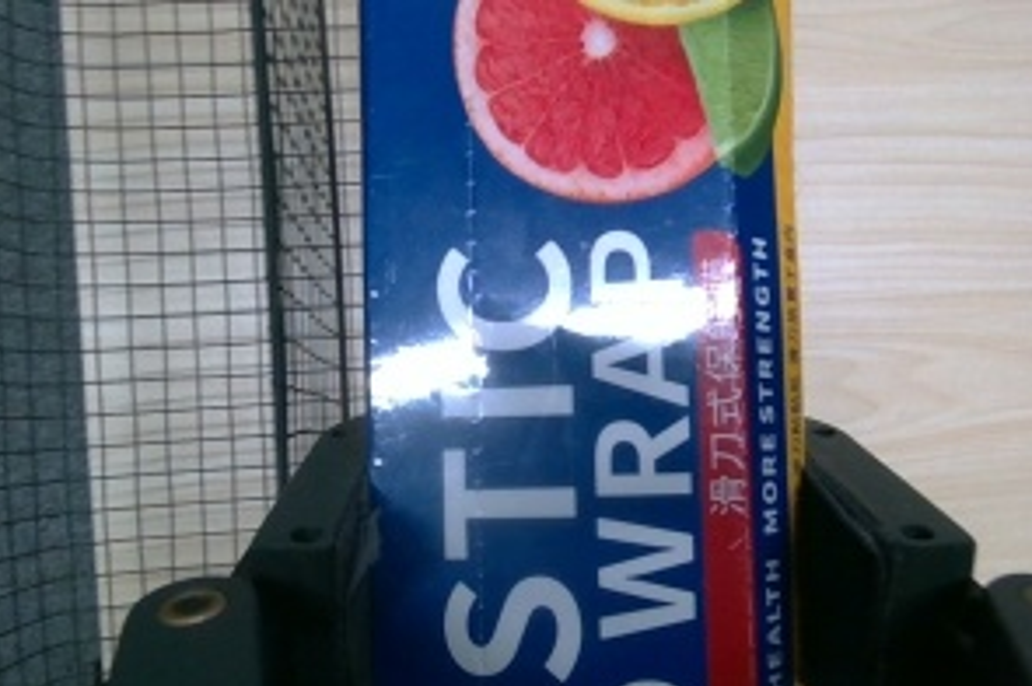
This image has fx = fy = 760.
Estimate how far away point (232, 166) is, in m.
0.345
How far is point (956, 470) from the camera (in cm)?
37.2
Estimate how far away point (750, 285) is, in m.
0.082
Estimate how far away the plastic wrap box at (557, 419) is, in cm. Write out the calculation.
Actual size ~ 4.6 cm
Endpoints: (370, 422), (793, 417)
Apparent size = sqrt((793 - 370)**2 + (422 - 417)**2) = 423 px
Distance from the camera = focal length * actual size / apparent size = 760 * 4.6 / 423 = 8.3 cm
